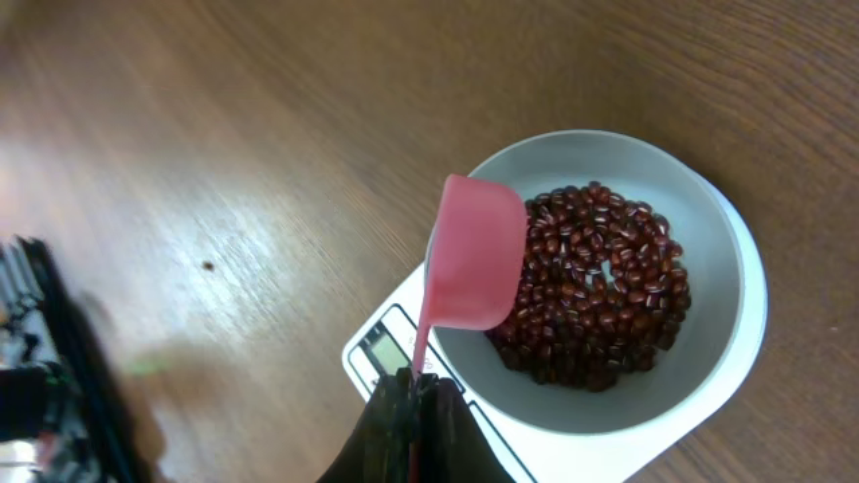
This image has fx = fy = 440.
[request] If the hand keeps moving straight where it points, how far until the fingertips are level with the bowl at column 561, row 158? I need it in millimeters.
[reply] about 120 millimeters
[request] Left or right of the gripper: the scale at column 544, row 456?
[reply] right
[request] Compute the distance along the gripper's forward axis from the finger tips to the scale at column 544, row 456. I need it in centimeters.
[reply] about 8.4 centimeters
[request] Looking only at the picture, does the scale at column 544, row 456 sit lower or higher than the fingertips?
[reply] lower
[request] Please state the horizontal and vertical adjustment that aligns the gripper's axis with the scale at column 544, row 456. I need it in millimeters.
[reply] 60 millimeters to the right, then 121 millimeters down
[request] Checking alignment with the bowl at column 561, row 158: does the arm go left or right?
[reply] right
